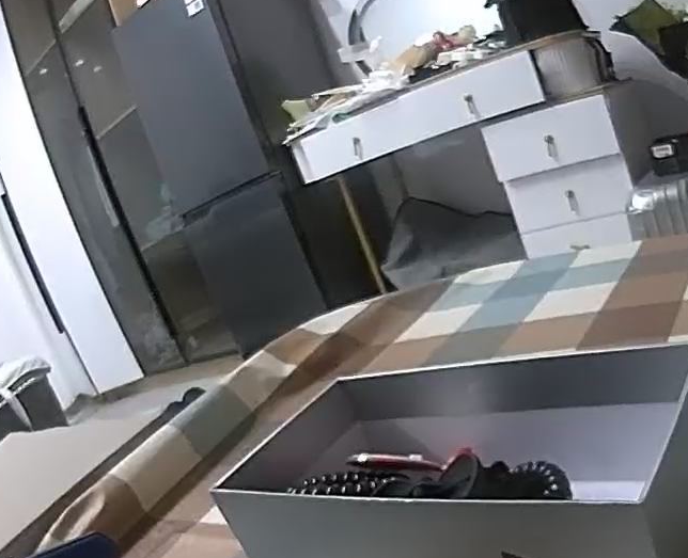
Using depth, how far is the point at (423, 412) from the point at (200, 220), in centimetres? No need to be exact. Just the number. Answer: 213
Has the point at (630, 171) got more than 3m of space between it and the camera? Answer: no
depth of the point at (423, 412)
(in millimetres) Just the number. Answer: 305
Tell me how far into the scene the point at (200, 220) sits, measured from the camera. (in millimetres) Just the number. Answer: 2337
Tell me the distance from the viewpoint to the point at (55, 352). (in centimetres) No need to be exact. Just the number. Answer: 340
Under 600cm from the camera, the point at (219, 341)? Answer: yes
